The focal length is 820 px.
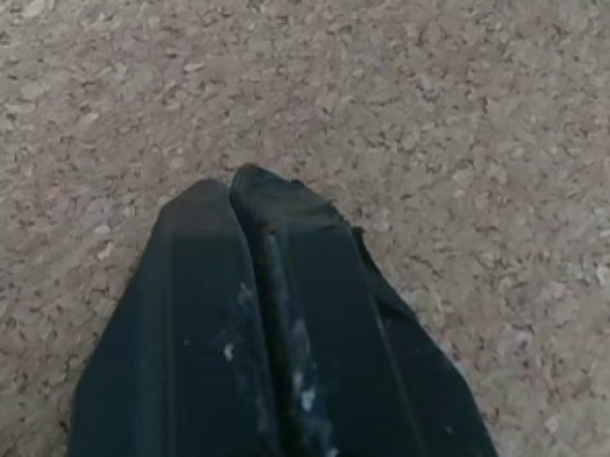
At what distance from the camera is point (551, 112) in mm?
119

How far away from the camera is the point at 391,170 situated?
11.2 cm

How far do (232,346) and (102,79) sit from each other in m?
0.06

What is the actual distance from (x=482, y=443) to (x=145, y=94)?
6.7 cm

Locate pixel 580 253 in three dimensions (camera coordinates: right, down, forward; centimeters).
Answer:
(3.4, 0.3, 11.0)

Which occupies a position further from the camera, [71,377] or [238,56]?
[238,56]

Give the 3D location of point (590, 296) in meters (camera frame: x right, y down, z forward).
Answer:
(0.034, 0.008, 0.108)

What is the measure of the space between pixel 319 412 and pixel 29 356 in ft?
0.15

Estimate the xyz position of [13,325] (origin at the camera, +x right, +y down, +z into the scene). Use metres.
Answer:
(-0.035, 0.012, 0.095)

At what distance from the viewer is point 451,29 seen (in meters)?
0.12

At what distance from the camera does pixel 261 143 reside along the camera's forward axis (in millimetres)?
111

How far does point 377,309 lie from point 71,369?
0.131ft

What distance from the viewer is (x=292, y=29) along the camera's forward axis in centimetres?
11.9

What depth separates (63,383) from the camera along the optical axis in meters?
0.09

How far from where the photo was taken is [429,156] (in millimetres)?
113

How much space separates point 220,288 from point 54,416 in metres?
0.03

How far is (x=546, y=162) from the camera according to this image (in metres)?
0.12

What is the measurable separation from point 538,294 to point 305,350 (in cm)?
5.1

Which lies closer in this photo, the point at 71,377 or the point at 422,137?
the point at 71,377

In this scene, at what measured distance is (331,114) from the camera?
114 millimetres
